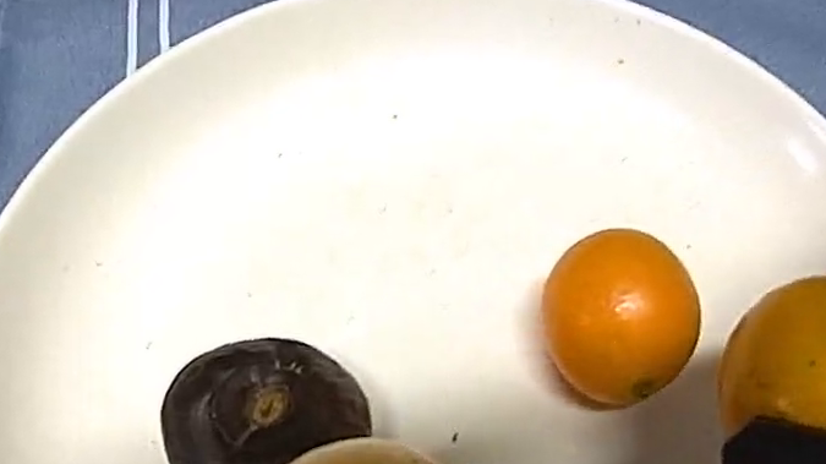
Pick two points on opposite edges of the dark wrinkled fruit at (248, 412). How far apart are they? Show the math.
Real span: about 4.3 cm
Edges: (166, 454), (340, 366)
Apparent span = sqrt((340 - 166)^2 + (454 - 366)^2) = 195 px
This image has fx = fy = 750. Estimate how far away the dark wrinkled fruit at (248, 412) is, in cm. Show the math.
Depth = focal length * real span / apparent span = 750 * 4.3 / 195 = 16.5 cm
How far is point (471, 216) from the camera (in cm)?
20.5
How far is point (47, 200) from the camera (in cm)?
19.0
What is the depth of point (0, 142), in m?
0.237
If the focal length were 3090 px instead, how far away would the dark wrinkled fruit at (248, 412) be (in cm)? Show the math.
Depth = focal length * real span / apparent span = 3090 * 4.3 / 195 = 68.1 cm
